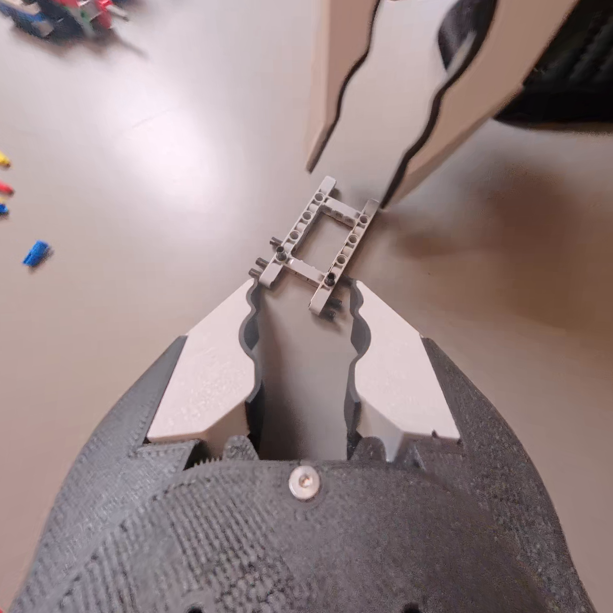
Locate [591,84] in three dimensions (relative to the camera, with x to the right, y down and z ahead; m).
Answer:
(0.216, -0.168, 0.195)

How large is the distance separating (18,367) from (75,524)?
0.445 ft

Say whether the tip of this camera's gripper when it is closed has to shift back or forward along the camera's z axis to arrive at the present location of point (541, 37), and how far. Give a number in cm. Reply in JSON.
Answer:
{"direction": "back", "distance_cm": 6.8}

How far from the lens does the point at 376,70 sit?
210 mm

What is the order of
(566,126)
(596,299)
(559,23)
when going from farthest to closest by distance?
(566,126)
(596,299)
(559,23)

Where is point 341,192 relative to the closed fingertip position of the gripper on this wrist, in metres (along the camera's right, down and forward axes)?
(0.024, -0.064, 0.025)

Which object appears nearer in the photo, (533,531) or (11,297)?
(533,531)

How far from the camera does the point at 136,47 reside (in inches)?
7.68

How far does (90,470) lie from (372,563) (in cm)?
5.9

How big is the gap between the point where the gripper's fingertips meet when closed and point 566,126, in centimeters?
25.6

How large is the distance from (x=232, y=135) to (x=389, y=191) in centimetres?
12.5

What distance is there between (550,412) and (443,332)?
0.07 m

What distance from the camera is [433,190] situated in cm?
18.4

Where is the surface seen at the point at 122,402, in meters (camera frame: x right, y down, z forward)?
(-0.049, 0.026, 0.069)

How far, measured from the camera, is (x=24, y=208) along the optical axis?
155mm

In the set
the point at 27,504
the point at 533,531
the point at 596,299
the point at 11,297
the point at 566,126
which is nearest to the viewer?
the point at 533,531

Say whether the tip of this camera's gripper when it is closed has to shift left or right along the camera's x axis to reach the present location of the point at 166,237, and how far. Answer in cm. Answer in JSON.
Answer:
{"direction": "left", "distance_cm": 8.6}

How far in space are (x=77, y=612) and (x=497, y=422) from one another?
0.285 feet

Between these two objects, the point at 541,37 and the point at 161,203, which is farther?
the point at 161,203

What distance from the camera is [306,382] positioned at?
0.14m

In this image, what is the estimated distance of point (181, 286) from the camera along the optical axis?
0.496 ft

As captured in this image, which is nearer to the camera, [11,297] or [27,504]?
[27,504]

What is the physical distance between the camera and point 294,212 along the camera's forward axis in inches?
6.72

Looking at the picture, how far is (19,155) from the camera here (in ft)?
0.54

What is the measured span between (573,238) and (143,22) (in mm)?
363

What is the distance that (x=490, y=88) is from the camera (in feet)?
0.31

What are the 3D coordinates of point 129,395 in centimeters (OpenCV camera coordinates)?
(-4.9, 2.4, 7.1)
